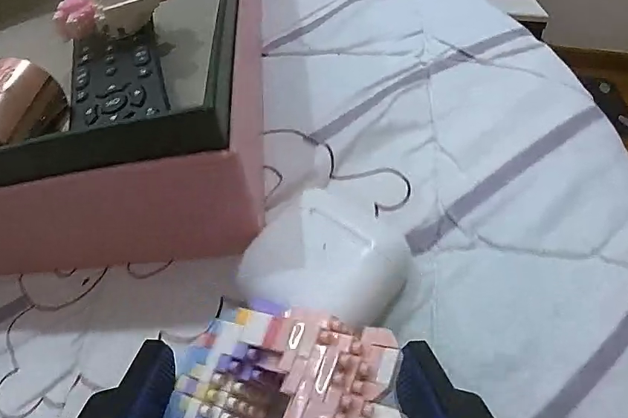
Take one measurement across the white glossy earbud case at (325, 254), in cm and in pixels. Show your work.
Actual size ≈ 4.3 cm
Edges: (256, 238), (406, 273)
Apparent size = √((406 - 256)² + (273 - 238)²) = 154 px
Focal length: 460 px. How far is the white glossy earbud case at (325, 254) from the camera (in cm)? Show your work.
Distance = focal length · actual size / apparent size = 460 · 4.3 / 154 = 12.8 cm
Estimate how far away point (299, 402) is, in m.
0.09
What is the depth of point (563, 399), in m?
0.11
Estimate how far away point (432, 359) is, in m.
0.10
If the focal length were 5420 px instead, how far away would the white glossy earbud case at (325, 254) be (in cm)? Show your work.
Distance = focal length · actual size / apparent size = 5420 · 4.3 / 154 = 151.3 cm
